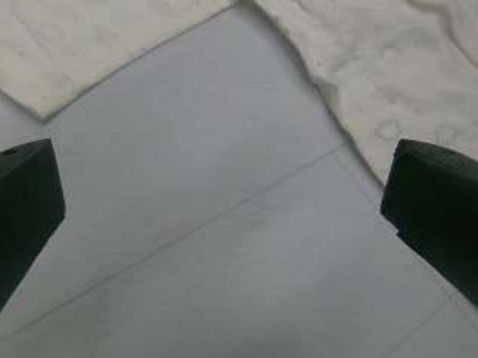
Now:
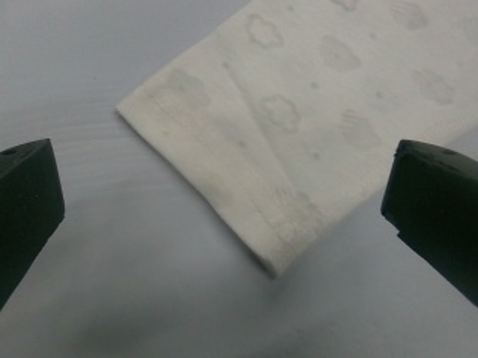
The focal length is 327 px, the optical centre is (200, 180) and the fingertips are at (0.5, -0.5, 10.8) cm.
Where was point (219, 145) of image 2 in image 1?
[4, 54]
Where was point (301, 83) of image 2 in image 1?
[65, 16]
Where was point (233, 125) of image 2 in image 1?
[15, 42]
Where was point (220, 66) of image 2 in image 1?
[8, 13]
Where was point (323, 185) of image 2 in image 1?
[78, 68]
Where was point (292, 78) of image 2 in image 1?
[59, 14]
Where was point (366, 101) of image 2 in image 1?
[111, 20]
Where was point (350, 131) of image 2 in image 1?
[99, 37]
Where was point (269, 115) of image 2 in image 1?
[42, 35]
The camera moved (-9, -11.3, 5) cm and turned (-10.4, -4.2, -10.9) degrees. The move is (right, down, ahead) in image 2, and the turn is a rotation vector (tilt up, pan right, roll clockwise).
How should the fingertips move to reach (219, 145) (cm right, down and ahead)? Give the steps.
Same point in image 1: (4, 54)
Lens distortion: small
With the camera's turn undone = (4, 54) rotated by (10.4, 4.2, 10.9) degrees = (52, -49)
Shift in y = -49 - 145 = -194 px
Pixels from centre = -49 - 180 = -229 px
Depth = (focal length * move down - pixels from centre * move ahead) / shift = (327 * (-11.3) - (-229) * 5) / (-194) = (-3695.1 - (-1145)) / (-194) = -2550.1 / (-194) = 13.1 cm
Right of the camera = (x - centre x) * depth / focal length = (219 - 200) * 13.1 / 327 = 0.8 cm
Down from the camera = (y - centre y) * depth / focal length = (145 - 180) * 13.1 / 327 = -1.4 cm
Offset = (right, down, depth) - fingertips = (0.8, -1.4, 13.1) - (0.5, -0.5, 10.8) = (0.3, -0.9, 2.3) cm
Between the fingers? no
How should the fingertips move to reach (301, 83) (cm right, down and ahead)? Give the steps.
Same point in image 1: (65, 16)
Lens distortion: small
With the camera's turn undone = (65, 16) rotated by (10.4, 4.2, 10.9) degrees = (120, -85)
Shift in x = 120 - 301 = -181 px
Pixels from centre = 120 - 200 = -80 px
Depth = (focal length * move right - pixels from centre * move ahead) / shift = (327 * (-9) - (-80) * 5) / (-181) = (-2943 - (-400)) / (-181) = -2543 / (-181) = 14.0 cm
Right of the camera = (x - centre x) * depth / focal length = (301 - 200) * 14.0 / 327 = 4.3 cm
Down from the camera = (y - centre y) * depth / focal length = (83 - 180) * 14.0 / 327 = -4.2 cm
Offset = (right, down, depth) - fingertips = (4.3, -4.2, 14.0) - (0.5, -0.5, 10.8) = (3.8, -3.7, 3.2) cm
Between the fingers? no
